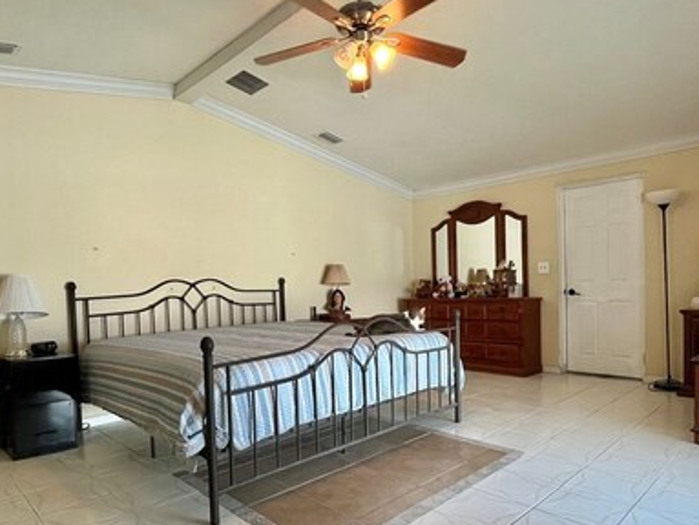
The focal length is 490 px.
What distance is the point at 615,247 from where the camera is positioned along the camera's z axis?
214 inches

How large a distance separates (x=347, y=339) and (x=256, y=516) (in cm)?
122

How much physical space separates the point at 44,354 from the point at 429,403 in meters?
3.06

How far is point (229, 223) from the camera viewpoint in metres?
5.00

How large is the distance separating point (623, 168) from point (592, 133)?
73 cm

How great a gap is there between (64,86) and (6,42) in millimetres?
656

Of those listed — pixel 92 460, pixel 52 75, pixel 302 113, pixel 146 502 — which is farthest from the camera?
pixel 302 113

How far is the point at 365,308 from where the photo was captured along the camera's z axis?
6446 millimetres

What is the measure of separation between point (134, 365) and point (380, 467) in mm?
1663

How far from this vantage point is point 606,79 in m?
3.95

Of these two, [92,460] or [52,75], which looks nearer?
[92,460]

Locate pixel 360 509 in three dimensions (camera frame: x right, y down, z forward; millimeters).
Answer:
(54, 1271, 2427)

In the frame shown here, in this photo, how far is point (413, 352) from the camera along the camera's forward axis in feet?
11.5

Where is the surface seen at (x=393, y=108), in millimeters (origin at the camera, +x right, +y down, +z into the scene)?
(403, -1417, 4757)

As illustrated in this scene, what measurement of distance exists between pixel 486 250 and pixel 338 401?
4060 mm

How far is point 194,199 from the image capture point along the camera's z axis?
4753 mm

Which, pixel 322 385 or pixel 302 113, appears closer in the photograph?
pixel 322 385

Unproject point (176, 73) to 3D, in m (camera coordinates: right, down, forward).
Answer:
(-1.47, -1.57, 4.30)

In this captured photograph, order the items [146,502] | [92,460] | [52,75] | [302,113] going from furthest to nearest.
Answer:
[302,113]
[52,75]
[92,460]
[146,502]

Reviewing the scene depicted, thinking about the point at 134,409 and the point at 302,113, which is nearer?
the point at 134,409

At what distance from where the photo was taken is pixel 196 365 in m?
2.56

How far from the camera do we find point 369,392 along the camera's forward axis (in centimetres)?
313

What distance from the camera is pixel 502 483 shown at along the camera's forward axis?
270 cm
